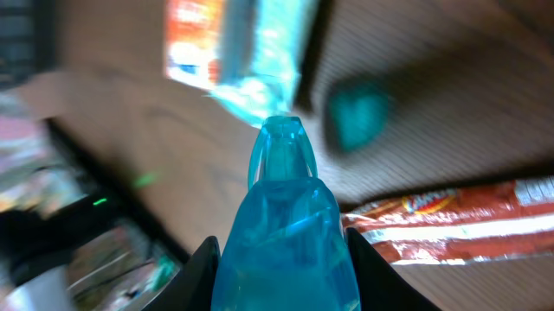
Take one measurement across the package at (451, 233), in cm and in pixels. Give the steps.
Physical span ≈ 4.6 cm
Edges: (446, 189), (455, 263)
Apparent span = √((455 − 446)² + (263 − 189)²) = 75 px
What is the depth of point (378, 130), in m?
0.19
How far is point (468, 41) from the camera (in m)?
0.15
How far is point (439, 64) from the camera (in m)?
0.16
